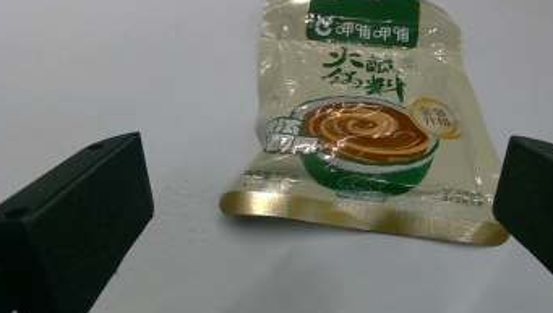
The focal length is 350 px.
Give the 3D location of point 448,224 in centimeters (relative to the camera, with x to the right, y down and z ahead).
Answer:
(7.2, 2.8, 14.2)

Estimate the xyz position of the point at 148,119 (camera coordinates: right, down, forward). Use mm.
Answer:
(-72, -21, 201)

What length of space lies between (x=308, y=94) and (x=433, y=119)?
0.208 feet

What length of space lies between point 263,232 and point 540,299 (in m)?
0.111

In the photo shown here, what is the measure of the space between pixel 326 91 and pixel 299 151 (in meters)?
0.044

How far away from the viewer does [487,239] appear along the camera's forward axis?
140 mm

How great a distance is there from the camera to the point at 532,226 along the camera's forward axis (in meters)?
0.075

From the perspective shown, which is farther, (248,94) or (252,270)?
(248,94)

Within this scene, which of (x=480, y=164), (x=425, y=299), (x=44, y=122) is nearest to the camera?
(x=425, y=299)

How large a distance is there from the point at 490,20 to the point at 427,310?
21.2 centimetres

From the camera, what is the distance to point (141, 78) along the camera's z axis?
22.4 centimetres

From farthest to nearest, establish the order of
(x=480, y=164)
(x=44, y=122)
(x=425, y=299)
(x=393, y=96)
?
(x=44, y=122)
(x=393, y=96)
(x=480, y=164)
(x=425, y=299)

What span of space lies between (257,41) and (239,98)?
0.056 meters

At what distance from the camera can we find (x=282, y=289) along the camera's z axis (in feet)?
0.450

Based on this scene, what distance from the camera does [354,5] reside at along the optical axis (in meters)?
0.227

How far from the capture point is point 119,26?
0.862ft

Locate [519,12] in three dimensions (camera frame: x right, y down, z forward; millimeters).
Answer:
(177, -105, 242)

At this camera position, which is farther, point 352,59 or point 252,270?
point 352,59

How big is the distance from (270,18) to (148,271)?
16.6cm

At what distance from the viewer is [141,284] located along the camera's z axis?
0.143 m

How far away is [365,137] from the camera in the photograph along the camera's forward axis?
0.159 metres

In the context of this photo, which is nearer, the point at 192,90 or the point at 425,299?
the point at 425,299

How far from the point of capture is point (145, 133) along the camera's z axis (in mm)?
194
